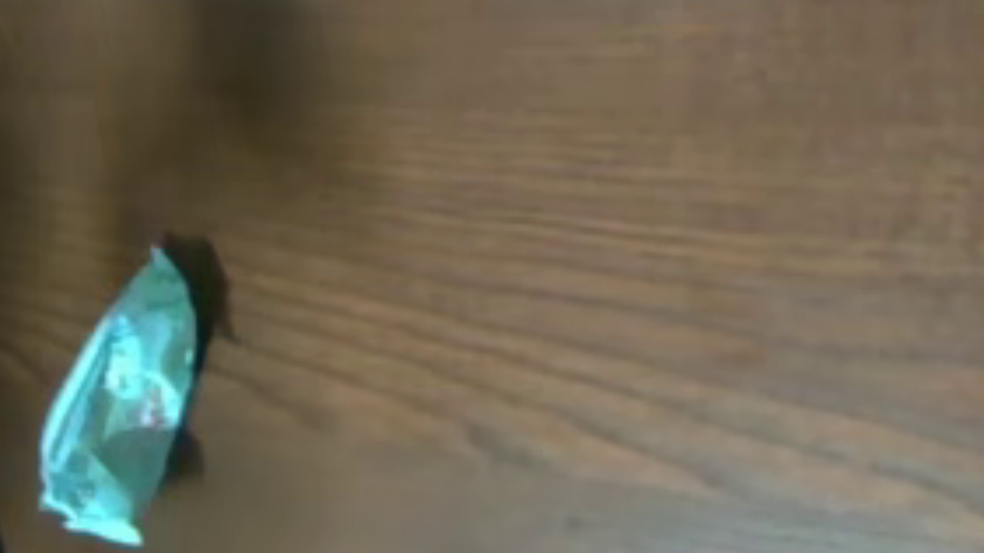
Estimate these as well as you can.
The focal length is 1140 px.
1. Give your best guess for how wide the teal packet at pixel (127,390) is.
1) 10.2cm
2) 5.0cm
2
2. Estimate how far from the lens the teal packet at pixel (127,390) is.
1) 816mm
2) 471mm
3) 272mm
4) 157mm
2
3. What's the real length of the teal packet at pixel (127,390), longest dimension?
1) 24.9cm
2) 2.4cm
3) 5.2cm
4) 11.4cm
4
